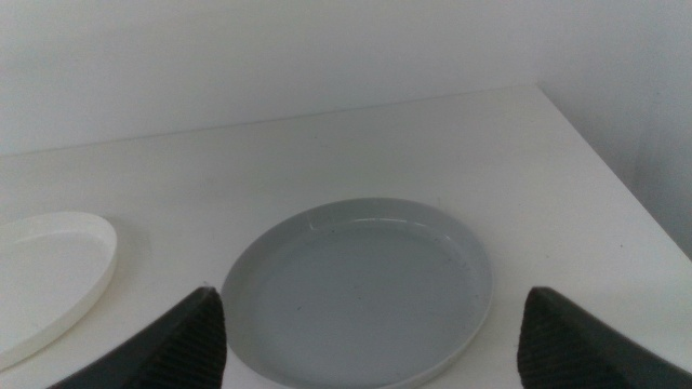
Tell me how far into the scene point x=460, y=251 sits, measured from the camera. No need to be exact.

36 centimeters

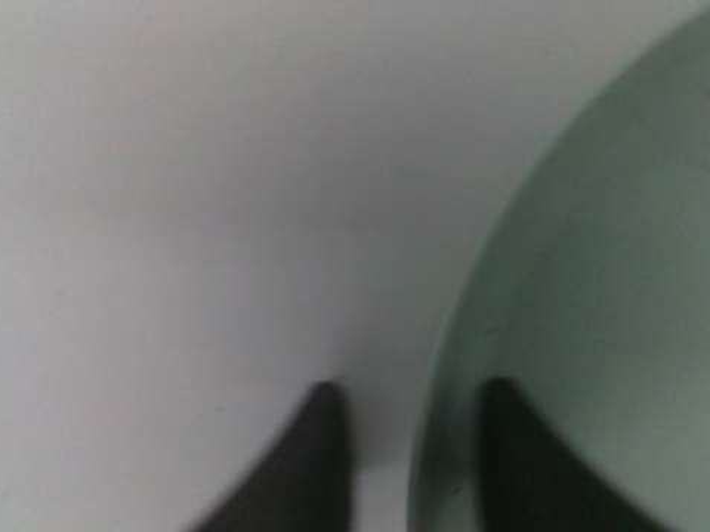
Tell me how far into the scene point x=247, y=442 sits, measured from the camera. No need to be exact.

13 centimeters

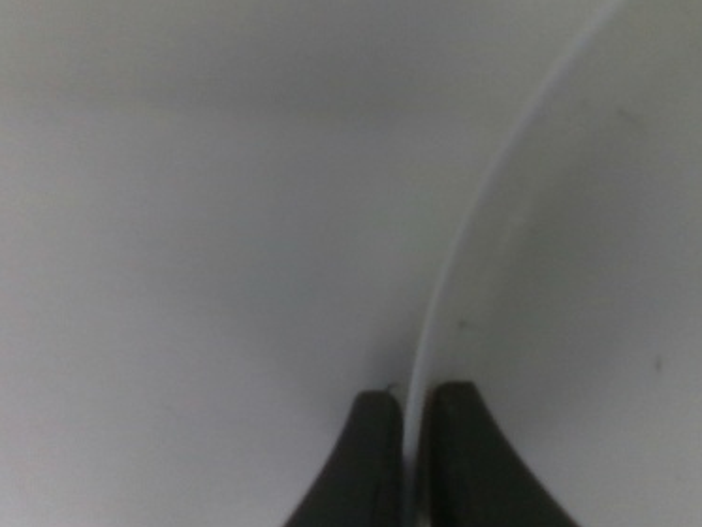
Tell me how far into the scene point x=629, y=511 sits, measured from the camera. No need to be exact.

13 centimeters

